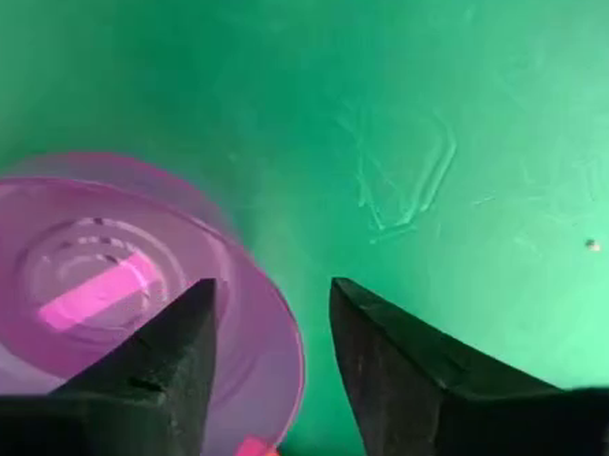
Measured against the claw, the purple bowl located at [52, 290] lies left.
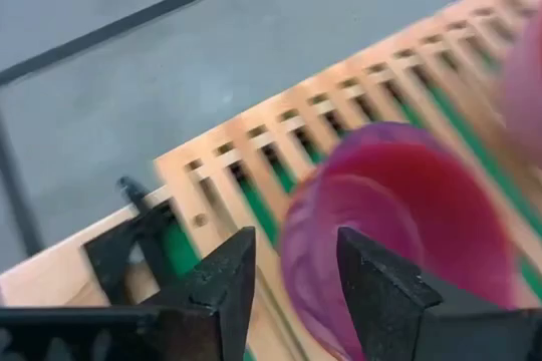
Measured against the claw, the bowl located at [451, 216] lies right.
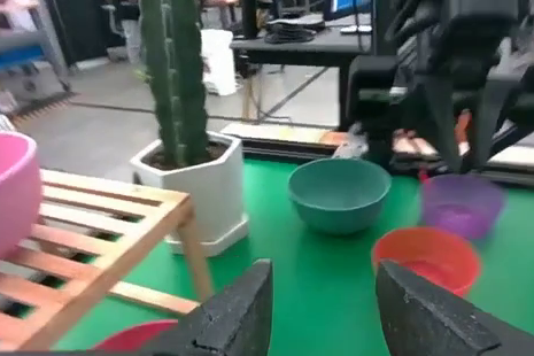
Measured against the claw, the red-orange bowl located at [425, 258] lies right.
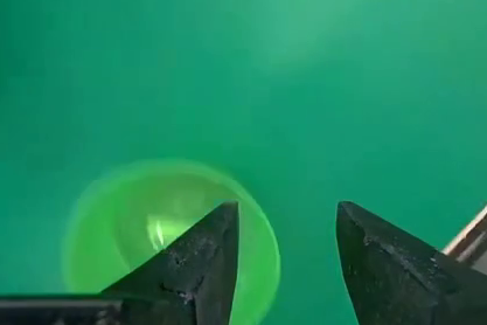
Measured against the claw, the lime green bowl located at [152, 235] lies left.
